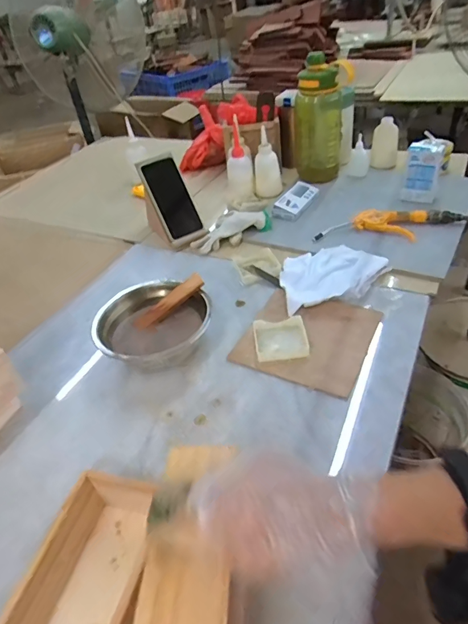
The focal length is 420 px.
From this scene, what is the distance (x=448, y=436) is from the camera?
1171mm

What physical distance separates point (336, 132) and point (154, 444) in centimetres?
84.3

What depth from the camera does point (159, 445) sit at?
521 millimetres

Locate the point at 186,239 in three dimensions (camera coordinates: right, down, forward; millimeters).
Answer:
(-100, -152, 880)

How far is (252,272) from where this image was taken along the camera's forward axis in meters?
0.759

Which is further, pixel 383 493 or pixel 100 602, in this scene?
pixel 100 602

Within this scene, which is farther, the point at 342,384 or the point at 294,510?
the point at 342,384

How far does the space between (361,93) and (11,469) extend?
1877 millimetres

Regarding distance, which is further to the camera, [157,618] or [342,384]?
[342,384]

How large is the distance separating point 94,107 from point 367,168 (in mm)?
1262

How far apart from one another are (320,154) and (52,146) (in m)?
1.826

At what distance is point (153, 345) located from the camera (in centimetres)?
63.8

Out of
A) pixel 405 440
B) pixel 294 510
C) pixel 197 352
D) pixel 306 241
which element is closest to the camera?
pixel 294 510

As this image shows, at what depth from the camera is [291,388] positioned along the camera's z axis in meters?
0.561

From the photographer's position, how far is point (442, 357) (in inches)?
48.28

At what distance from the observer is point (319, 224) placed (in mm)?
930

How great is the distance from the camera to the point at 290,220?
0.905m

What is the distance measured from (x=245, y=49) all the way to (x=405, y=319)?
198.1 cm

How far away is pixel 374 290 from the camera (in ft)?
2.316

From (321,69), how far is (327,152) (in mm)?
199

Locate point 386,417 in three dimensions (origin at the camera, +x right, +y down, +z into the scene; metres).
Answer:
(0.183, 0.127, 0.504)

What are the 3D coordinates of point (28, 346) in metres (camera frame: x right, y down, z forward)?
(-0.364, 0.061, 0.744)

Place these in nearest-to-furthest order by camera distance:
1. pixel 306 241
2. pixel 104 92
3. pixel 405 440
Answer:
pixel 306 241
pixel 405 440
pixel 104 92
